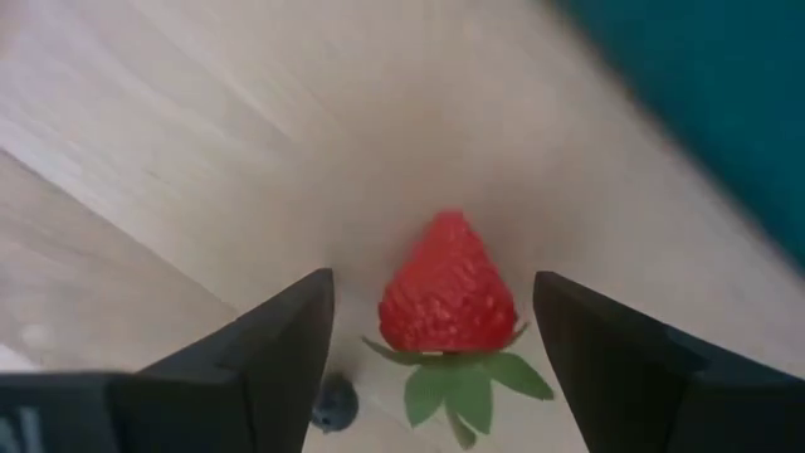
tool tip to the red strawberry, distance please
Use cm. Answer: about 1.6 cm
